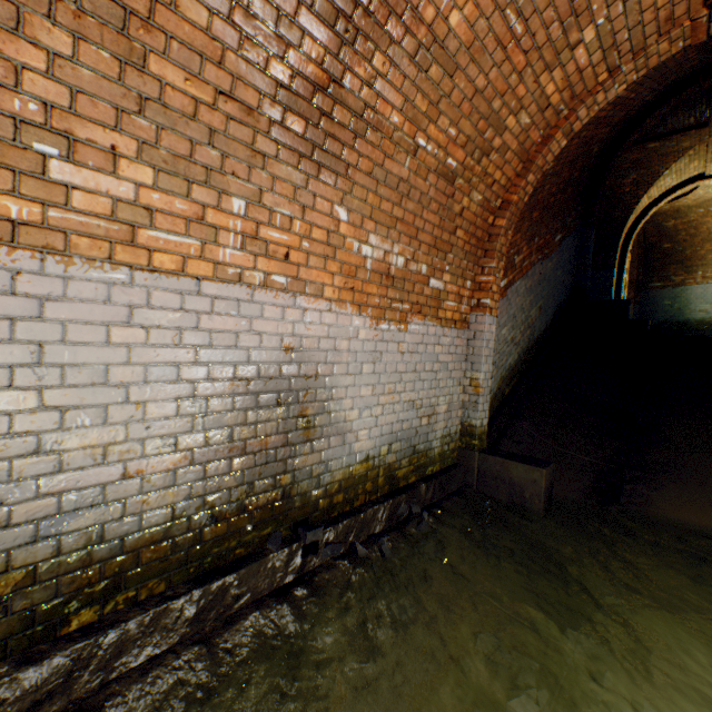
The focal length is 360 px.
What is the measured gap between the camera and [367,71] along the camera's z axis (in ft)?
7.32

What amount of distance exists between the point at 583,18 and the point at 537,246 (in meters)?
3.33

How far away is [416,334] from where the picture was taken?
3396 millimetres

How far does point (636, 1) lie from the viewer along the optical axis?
8.80 feet

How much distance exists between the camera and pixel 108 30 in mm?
1438

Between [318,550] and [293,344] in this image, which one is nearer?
[293,344]

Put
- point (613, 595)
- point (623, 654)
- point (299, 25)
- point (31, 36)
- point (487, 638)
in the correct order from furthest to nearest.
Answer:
point (613, 595), point (623, 654), point (487, 638), point (299, 25), point (31, 36)

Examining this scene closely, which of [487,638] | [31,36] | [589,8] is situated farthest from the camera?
[589,8]

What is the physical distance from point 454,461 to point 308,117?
3.65m

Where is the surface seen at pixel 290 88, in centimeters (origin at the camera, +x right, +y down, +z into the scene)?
(-37, -150, 200)

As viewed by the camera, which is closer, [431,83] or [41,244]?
[41,244]

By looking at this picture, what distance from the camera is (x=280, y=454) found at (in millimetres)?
2355

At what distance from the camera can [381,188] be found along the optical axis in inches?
107

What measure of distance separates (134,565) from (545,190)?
6.22 meters

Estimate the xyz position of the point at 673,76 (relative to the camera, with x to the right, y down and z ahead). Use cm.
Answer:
(494, -435, 554)

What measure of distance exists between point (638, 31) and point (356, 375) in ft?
12.0

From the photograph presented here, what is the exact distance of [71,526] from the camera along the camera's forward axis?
1565 mm

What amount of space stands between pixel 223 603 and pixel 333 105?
3.01m

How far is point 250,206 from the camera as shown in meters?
2.02

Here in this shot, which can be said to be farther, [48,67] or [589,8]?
[589,8]

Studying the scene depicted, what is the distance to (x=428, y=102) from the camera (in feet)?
8.64

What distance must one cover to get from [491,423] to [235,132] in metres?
4.28

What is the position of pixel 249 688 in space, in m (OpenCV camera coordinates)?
(-0.53, 1.64, 1.76)
